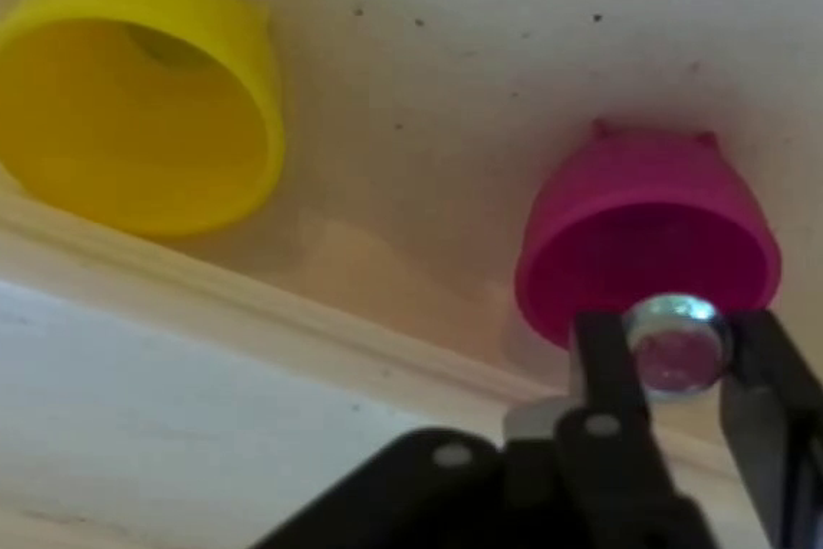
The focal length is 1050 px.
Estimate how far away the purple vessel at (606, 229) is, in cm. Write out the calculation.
Physical span ~ 5.2 cm
Edge pixels: (521, 247), (756, 200)
Span in the image = sqrt((756 - 521)**2 + (247 - 200)**2) = 240 px
Depth = focal length * physical span / span in the image = 1050 * 5.2 / 240 = 22.8 cm
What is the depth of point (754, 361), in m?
0.151
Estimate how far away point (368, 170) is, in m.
0.258
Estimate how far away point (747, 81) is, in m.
0.238
